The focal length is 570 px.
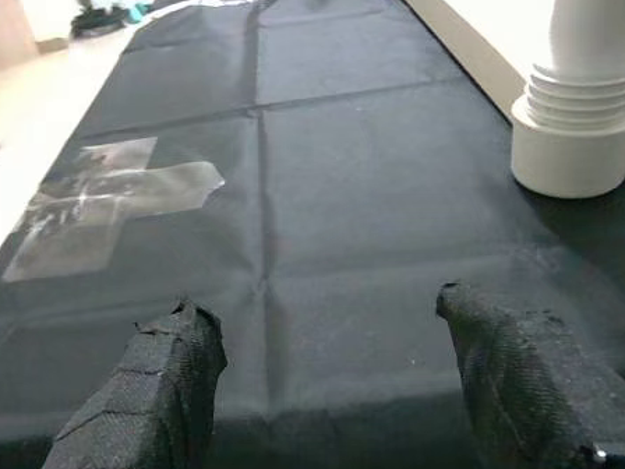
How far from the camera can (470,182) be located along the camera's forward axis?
0.968 ft

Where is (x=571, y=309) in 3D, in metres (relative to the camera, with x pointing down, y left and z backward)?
(0.028, -0.097, -0.212)

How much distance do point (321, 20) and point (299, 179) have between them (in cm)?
30.7

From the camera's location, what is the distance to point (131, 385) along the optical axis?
7.1 cm

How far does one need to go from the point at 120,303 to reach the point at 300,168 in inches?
5.23

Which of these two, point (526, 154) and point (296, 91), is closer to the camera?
point (526, 154)

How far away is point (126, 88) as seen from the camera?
49.3cm

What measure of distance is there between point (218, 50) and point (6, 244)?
30.2cm

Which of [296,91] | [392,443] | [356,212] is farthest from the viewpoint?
[296,91]

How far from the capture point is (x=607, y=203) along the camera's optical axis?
262mm

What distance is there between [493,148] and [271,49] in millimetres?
268

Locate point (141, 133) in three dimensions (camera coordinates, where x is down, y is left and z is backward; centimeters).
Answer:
(-7.3, 12.4, -40.9)

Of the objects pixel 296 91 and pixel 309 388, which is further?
pixel 296 91

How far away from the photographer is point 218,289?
0.254 metres

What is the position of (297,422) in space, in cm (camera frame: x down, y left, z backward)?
(6.5, 0.5, -19.1)

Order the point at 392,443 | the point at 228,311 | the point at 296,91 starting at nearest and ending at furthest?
the point at 392,443 → the point at 228,311 → the point at 296,91

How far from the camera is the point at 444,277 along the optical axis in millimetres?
238

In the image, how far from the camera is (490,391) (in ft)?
0.268

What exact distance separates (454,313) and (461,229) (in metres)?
0.169

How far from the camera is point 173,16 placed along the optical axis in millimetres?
672

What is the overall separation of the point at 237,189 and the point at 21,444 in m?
0.174

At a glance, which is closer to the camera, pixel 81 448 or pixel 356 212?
pixel 81 448

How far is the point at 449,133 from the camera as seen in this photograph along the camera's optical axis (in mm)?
344
